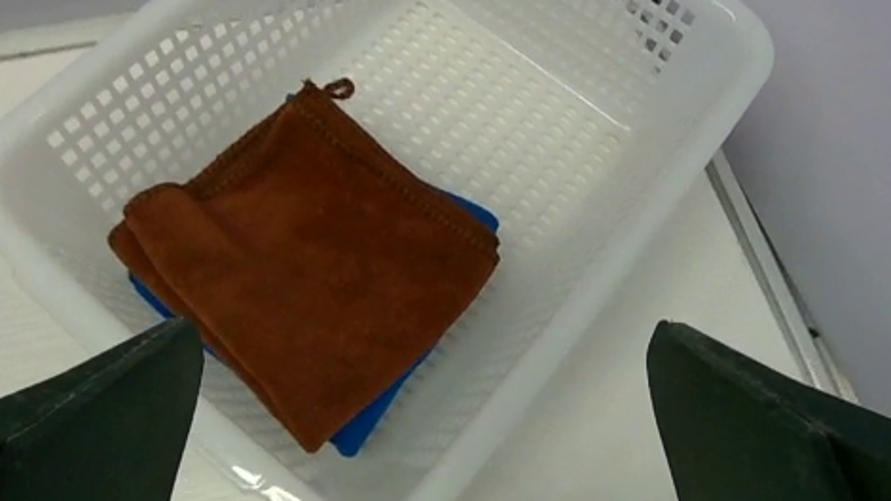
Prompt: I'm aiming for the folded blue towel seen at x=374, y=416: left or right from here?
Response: Left

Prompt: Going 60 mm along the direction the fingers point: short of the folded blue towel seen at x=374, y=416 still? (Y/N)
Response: Y

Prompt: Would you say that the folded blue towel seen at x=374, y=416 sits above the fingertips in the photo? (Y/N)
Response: N

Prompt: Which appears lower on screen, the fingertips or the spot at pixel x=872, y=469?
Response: The spot at pixel x=872, y=469

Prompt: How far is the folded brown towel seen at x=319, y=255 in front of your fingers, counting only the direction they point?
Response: Around 154 mm

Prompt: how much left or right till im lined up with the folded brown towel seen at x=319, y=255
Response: Left 50 mm

